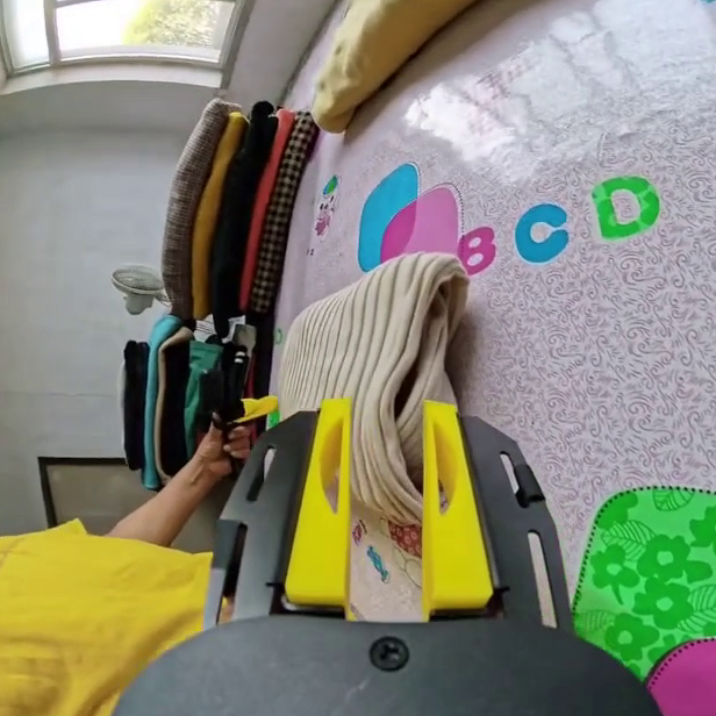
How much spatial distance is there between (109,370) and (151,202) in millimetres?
1386

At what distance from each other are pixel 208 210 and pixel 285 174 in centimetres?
25.0

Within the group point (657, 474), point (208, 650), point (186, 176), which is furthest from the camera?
point (186, 176)

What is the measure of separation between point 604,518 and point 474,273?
0.228 m

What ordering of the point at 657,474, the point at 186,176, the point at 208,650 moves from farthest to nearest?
the point at 186,176 > the point at 657,474 > the point at 208,650

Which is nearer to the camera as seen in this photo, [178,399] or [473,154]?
[473,154]

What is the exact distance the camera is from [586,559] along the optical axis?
15.3 cm

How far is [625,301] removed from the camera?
0.161 m

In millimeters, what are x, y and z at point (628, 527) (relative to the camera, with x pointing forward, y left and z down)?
(136, -163, 97)

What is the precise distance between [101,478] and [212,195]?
246.7cm

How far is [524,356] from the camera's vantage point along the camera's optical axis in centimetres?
22.9

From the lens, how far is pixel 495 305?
260mm

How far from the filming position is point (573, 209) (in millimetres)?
197

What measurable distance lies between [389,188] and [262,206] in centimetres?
62.1

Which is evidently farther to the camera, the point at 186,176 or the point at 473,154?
the point at 186,176

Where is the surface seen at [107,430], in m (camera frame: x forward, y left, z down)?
(2.072, 1.961, 0.496)

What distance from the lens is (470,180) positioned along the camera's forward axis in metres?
0.300

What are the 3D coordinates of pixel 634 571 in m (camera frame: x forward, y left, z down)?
(0.122, -0.166, 0.123)

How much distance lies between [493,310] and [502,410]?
0.085 meters

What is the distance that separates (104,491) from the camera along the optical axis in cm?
205.1

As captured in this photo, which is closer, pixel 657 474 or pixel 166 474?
pixel 657 474

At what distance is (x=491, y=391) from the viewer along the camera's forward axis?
0.835ft

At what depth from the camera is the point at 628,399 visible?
0.504 feet
